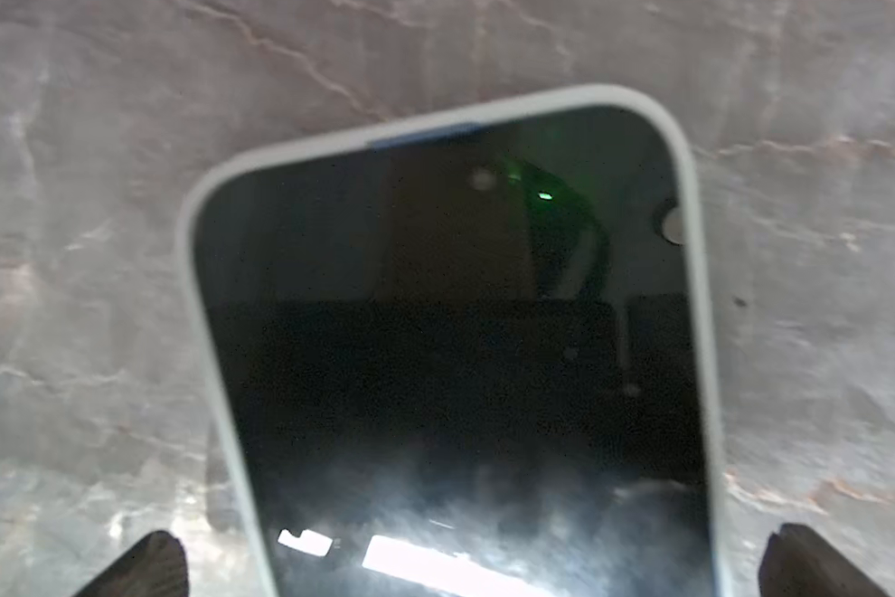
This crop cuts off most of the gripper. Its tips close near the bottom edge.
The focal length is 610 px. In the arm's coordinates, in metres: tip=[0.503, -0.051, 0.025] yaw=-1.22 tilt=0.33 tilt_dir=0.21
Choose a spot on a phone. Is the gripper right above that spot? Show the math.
Phone: at (446, 282)
Spot straight below the gripper: (469, 530)
Gap right in the picture ~ -0.004 m
Gap up in the picture ~ 0.042 m
Picture right, in the arm's axes = (cos(yaw), sin(yaw)) = (cos(-1.22), sin(-1.22)) = (0.344, -0.939)
Picture up, in the arm's axes = (-sin(yaw), cos(yaw)) = (0.939, 0.344)
Move = gap right * picture right + gap up * picture up = -0.004 * (0.344, -0.939) + 0.042 * (0.939, 0.344) = (0.038, 0.018) m
Goal = tip + move = (0.503, -0.051) + (0.038, 0.018) = (0.541, -0.033) m
Length of the move = sqrt(0.038**2 + 0.018**2) = 0.042 m
Lined up (within 0.02 m)? 0.042 >= 0.02, so no
